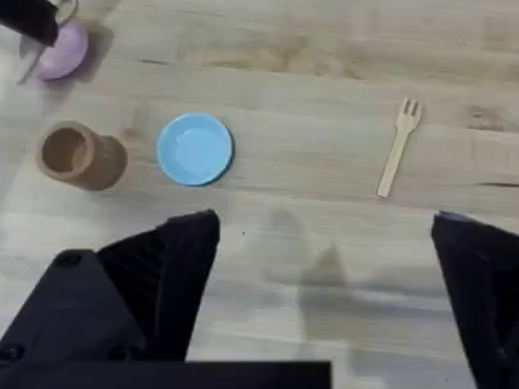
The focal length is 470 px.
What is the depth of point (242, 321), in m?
0.471
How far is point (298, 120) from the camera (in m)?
0.507
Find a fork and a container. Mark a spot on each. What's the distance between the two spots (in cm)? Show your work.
Fork: at (397, 147), depth ≈ 49.3 cm
Container: at (79, 155), depth ≈ 48.0 cm
Difference across the image ≈ 32.6 cm
Depth difference = 49.3 - 48.0 = 1.3 cm
Straight-line distance = √(difference across the image² + depth difference²) = √(32.6² + 1.3²) = 32.6 cm
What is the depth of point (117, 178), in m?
0.497
